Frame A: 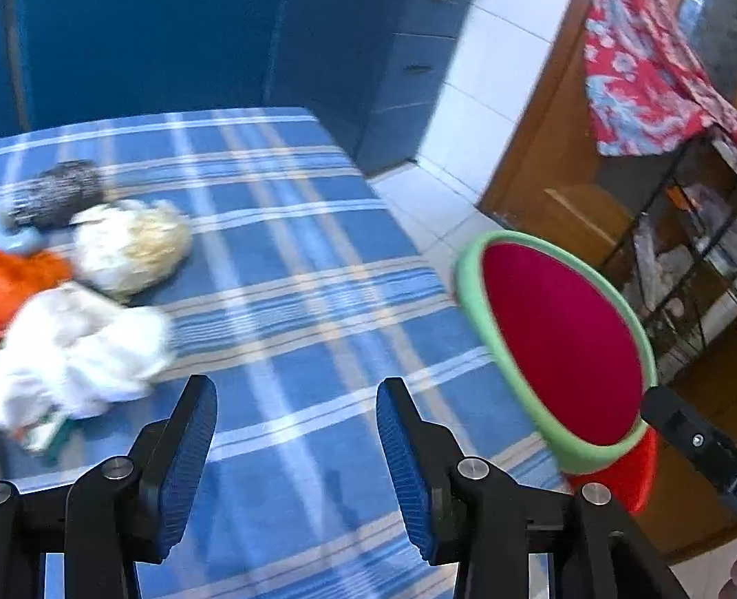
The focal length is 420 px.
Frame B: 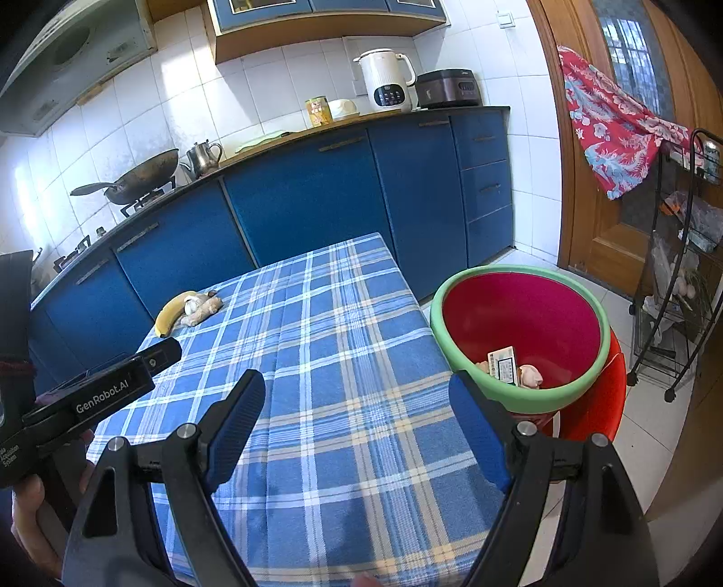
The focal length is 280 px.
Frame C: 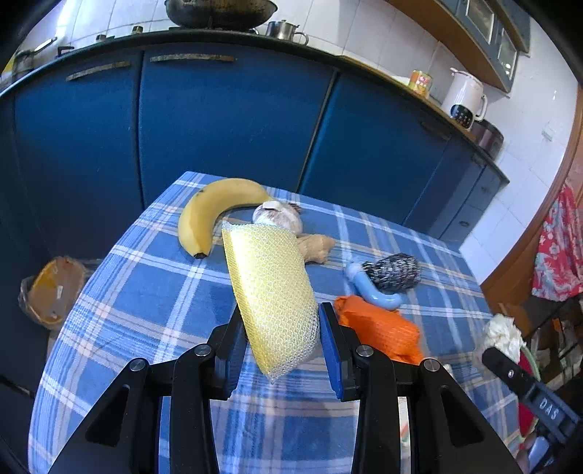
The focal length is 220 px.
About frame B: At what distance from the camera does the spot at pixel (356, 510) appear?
0.162 m
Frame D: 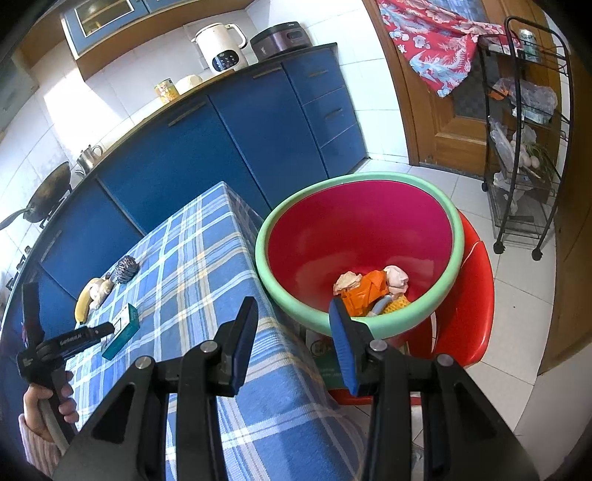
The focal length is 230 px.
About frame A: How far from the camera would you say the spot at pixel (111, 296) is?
0.199 m
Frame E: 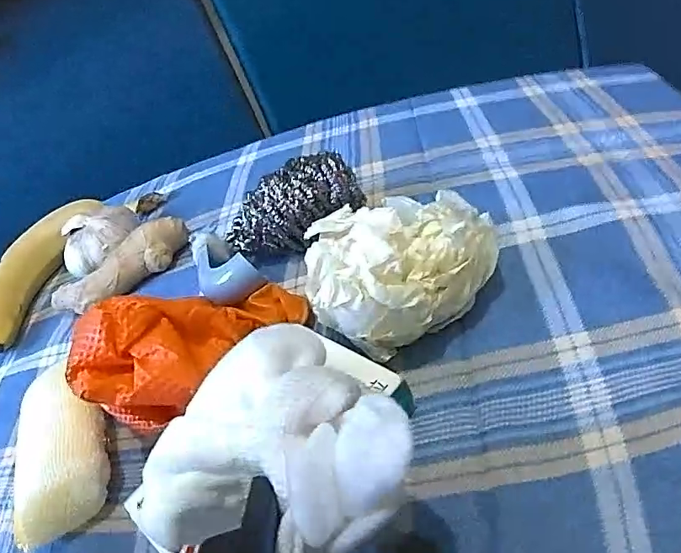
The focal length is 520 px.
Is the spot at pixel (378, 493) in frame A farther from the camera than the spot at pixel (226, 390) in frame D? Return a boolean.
true
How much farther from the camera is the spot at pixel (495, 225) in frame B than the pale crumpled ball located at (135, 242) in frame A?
1.028 m
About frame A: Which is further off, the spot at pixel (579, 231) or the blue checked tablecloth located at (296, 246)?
the spot at pixel (579, 231)
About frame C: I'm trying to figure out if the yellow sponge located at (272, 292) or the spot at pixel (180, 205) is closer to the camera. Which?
the yellow sponge located at (272, 292)
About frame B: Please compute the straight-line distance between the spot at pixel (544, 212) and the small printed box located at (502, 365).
1.082 m
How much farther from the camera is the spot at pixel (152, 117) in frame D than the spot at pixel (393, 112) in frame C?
0.091 m
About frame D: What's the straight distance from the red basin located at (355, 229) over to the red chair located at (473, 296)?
0.234 m
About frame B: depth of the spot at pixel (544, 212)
1.092 m
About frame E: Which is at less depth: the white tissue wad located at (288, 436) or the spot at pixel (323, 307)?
the white tissue wad located at (288, 436)
